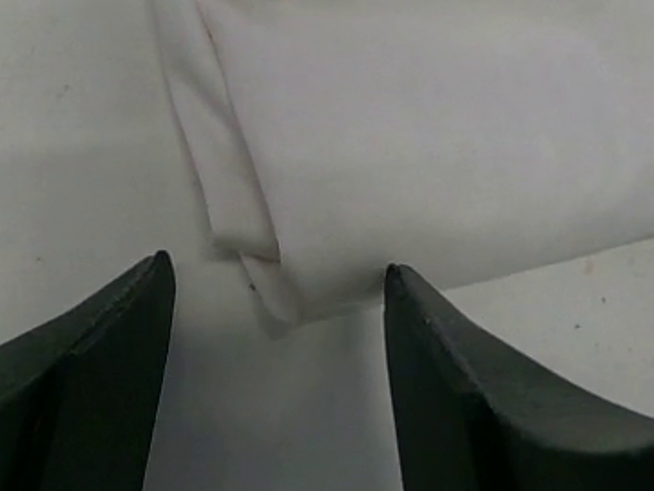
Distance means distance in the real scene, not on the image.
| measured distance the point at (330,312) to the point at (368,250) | 2.5 cm |
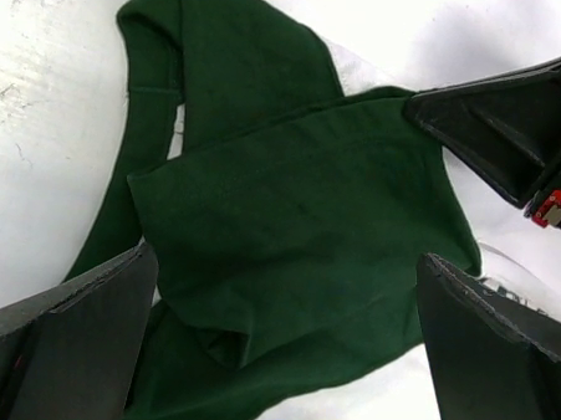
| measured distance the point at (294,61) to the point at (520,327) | 20.3 cm |
